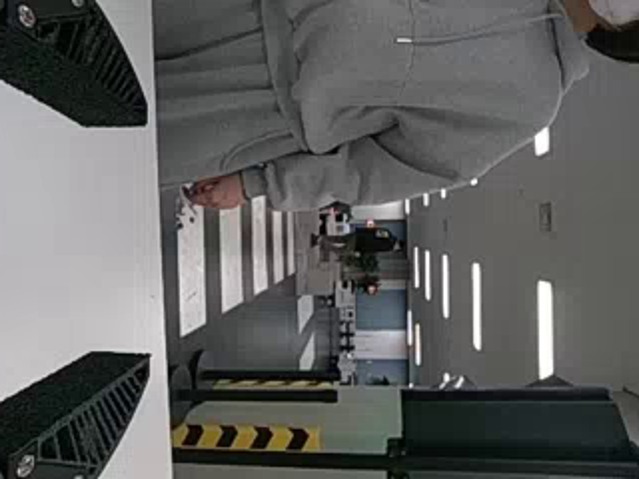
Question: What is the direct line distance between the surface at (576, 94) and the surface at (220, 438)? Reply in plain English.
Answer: The distance is about 11.4 ft.

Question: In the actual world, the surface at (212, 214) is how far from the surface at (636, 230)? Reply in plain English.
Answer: Around 8.9 ft, point to point.

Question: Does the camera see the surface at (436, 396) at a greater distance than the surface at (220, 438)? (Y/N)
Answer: N

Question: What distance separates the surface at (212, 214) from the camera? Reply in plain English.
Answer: It's roughly 9.9 ft from the lens.

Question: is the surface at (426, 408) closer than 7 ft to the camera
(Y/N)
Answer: Y

